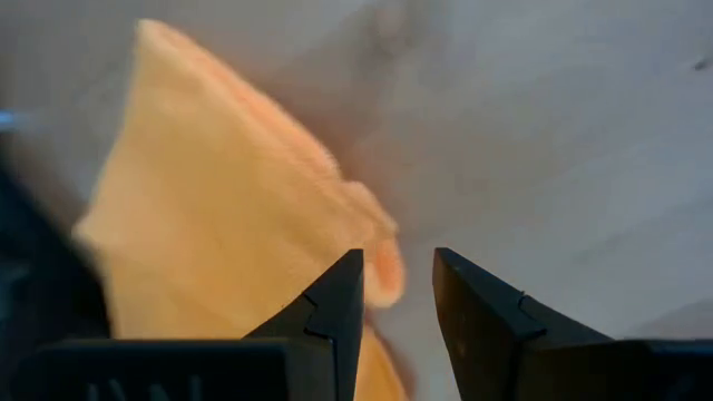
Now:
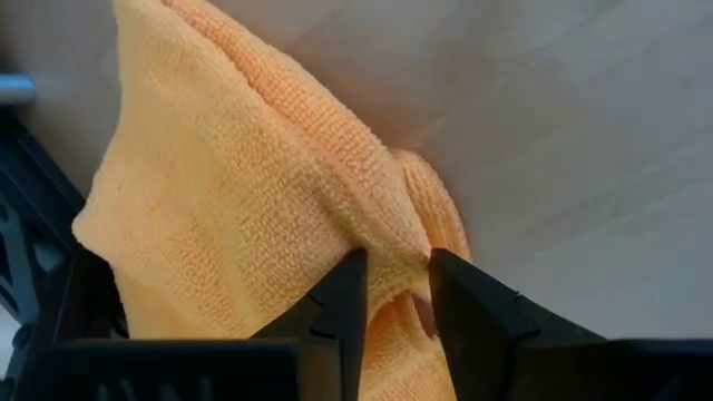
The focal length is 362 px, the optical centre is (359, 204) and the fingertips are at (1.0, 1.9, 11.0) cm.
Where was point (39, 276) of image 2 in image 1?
[10, 282]
